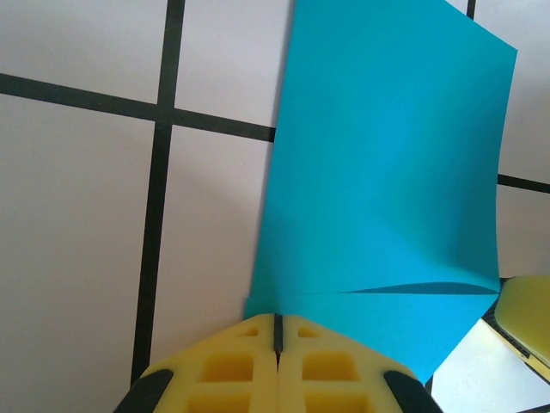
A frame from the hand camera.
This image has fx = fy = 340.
* **depth reading for the surface at 106,21:** 7.3 centimeters
* **depth reading for the surface at 190,294:** 8.5 centimeters
* **the surface at 508,114 / the surface at 190,294 distance:** 13.4 centimeters
* **the surface at 174,98 distance from lens:** 8.0 centimeters
